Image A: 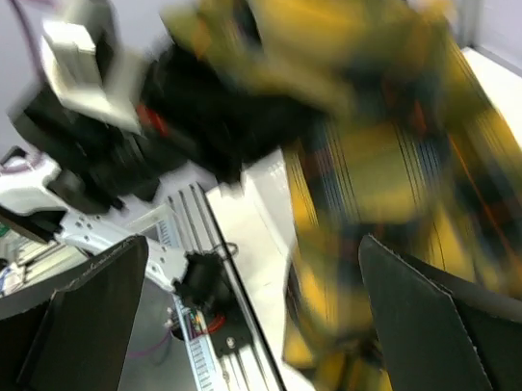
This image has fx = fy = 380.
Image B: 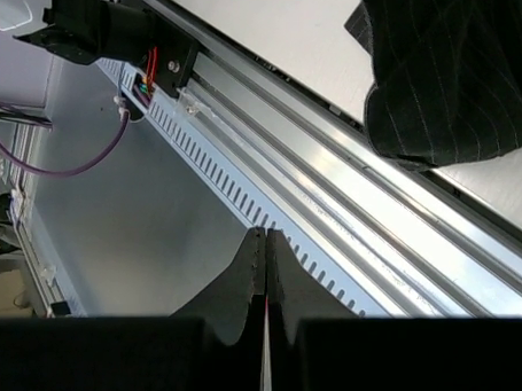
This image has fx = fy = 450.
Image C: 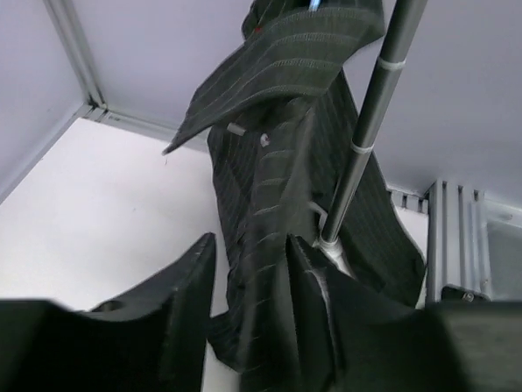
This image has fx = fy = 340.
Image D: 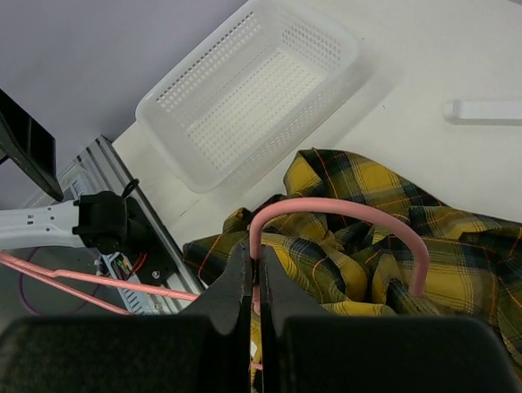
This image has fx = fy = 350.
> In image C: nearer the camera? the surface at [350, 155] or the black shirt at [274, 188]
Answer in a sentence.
Pretty sure it's the black shirt at [274, 188].
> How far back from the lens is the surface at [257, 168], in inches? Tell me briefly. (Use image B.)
16.2 inches from the camera.
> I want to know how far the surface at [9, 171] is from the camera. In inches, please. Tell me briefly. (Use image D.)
29.4 inches.
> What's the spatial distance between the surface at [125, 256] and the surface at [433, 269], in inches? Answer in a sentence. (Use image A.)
They're about 3.7 inches apart.
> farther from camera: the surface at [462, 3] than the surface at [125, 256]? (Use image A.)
Yep.
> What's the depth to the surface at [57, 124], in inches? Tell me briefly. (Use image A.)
10.5 inches.
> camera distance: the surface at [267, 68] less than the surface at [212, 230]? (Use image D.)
Nope.
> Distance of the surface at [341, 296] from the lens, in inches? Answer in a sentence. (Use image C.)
I'd estimate 3.3 inches.
